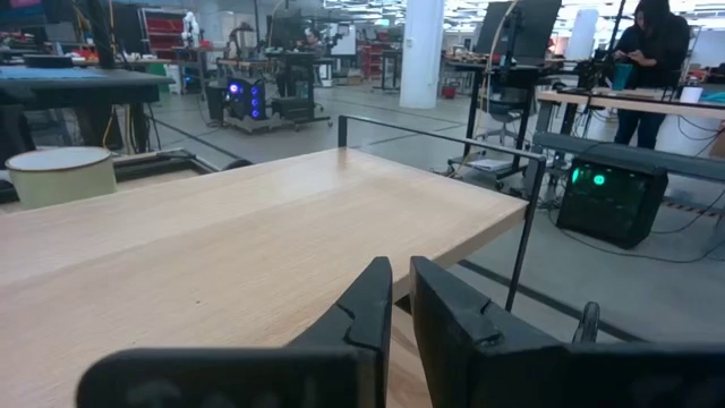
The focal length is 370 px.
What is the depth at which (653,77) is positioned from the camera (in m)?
2.328

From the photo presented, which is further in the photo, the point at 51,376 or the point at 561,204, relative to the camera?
the point at 561,204

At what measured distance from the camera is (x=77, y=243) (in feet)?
0.601

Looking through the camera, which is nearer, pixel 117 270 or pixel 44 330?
pixel 44 330

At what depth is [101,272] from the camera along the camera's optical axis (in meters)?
0.161

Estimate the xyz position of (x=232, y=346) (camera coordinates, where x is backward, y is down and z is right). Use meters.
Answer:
(-0.125, 0.048, -0.045)

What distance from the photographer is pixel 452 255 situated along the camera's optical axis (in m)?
0.193

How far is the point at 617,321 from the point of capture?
1.563 metres

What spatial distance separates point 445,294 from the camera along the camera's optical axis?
0.079 meters

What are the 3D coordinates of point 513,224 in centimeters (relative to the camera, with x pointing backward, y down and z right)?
(-24.1, 1.3, 9.9)

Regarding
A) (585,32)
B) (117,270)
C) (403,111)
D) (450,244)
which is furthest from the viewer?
(403,111)

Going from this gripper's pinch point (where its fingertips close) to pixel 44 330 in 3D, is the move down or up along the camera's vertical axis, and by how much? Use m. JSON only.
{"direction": "down", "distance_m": 0.025}

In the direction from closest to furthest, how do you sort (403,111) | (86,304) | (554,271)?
(86,304)
(554,271)
(403,111)

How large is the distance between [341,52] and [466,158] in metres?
2.520

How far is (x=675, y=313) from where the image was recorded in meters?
1.621

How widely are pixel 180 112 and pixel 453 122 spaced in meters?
3.609

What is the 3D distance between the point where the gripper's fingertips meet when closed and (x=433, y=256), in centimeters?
7.9

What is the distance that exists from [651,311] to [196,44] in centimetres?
474.8

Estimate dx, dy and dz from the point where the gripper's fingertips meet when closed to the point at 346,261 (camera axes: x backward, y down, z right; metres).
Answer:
(-0.068, 0.008, -0.019)

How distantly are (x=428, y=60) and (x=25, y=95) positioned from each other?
4.553 m

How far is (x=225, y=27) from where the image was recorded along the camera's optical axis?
13.892 ft

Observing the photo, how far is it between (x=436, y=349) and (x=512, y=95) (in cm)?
350.4

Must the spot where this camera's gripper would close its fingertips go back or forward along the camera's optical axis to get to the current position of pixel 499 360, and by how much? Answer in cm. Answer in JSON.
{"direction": "back", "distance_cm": 5.5}

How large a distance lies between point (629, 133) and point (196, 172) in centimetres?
301.7

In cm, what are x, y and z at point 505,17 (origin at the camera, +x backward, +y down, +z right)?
(-275.7, -141.6, 107.6)

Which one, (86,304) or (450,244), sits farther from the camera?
(450,244)

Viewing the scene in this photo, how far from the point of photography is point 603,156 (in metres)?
2.187
